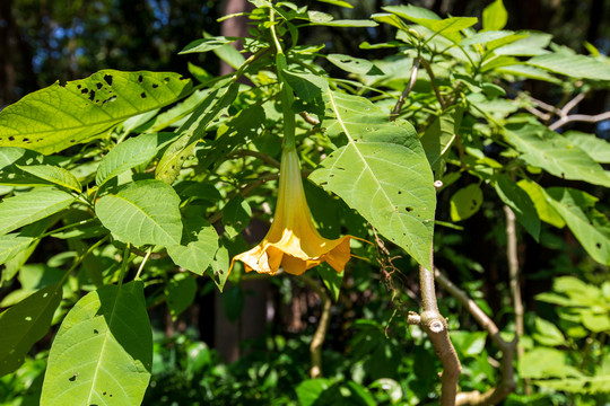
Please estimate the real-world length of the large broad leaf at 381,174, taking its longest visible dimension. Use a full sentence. In real life, the large broad leaf at 381,174 is about 0.216 meters long.
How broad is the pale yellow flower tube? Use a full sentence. Measured across, the pale yellow flower tube comes to 0.141 meters.
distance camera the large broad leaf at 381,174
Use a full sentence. From where the picture was taken, the large broad leaf at 381,174 is about 0.868 meters away.
